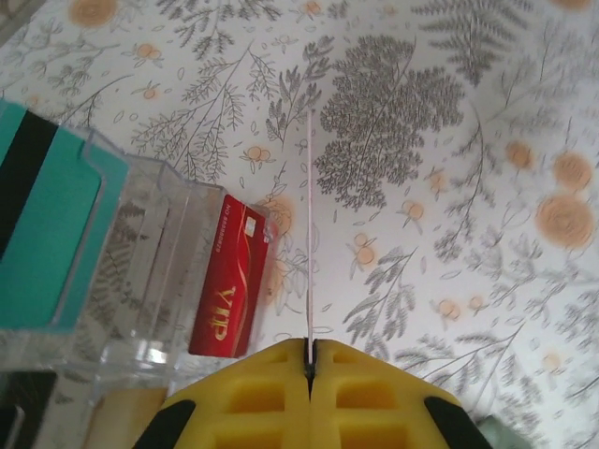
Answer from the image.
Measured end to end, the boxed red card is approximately 3.3 inches.
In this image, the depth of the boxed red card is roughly 7.8 inches.
